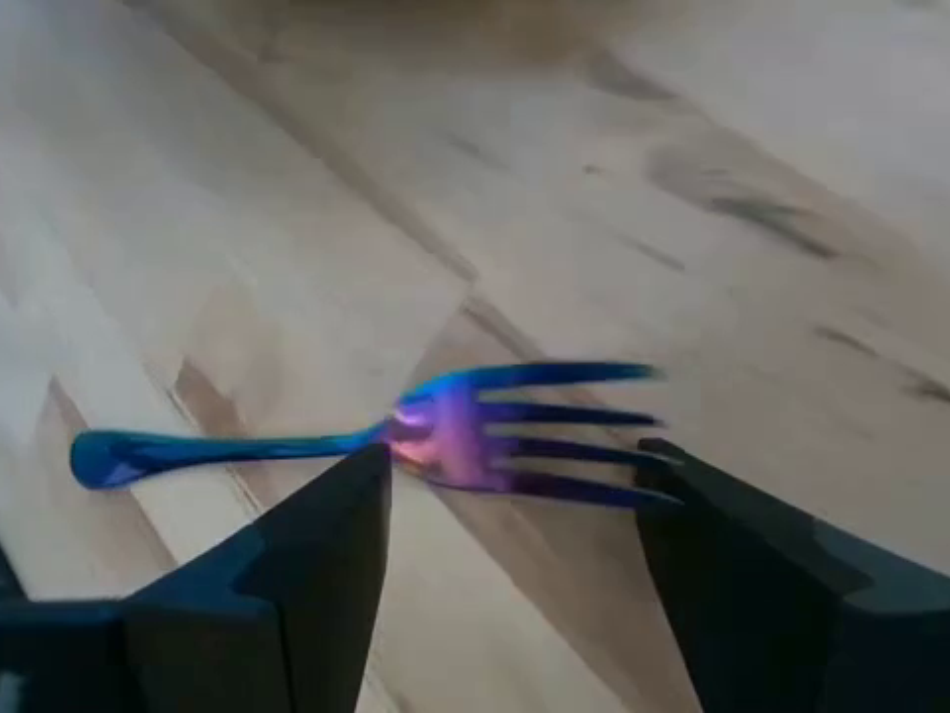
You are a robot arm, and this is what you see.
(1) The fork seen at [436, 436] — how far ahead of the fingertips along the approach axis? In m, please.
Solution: 0.029 metres.
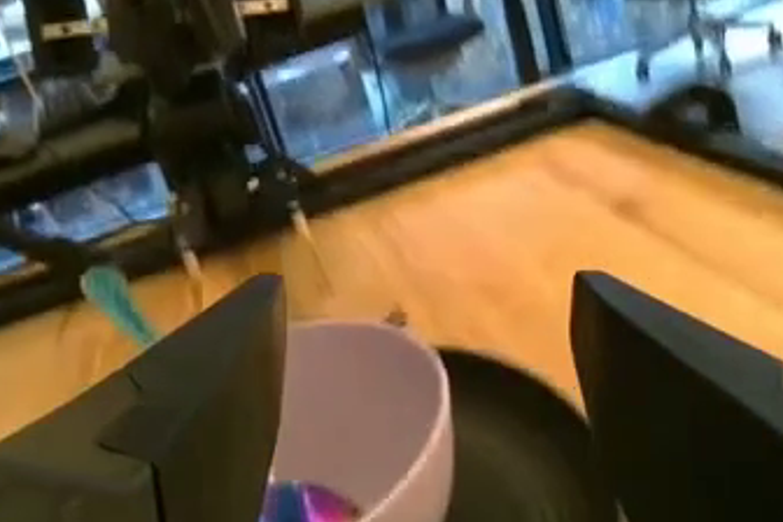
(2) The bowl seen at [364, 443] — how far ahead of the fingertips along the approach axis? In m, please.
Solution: 0.179 metres.
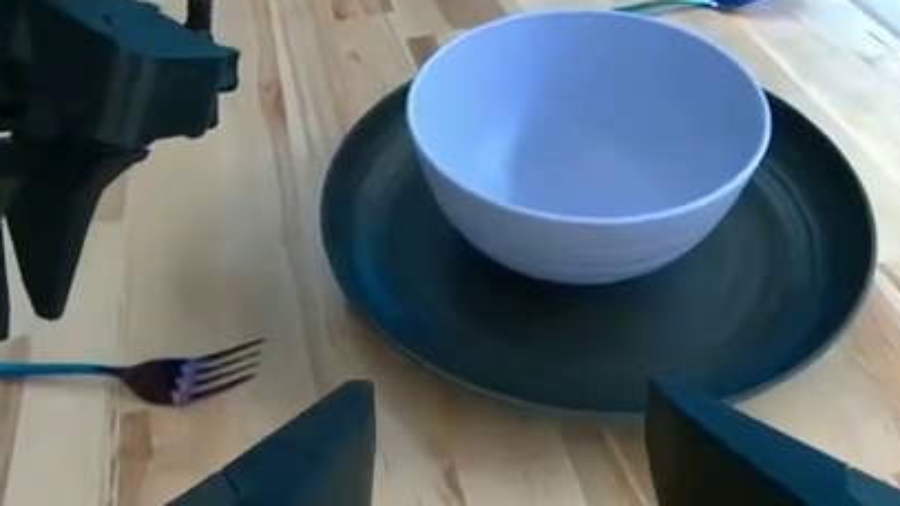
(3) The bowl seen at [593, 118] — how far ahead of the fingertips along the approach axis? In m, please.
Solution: 0.284 metres.
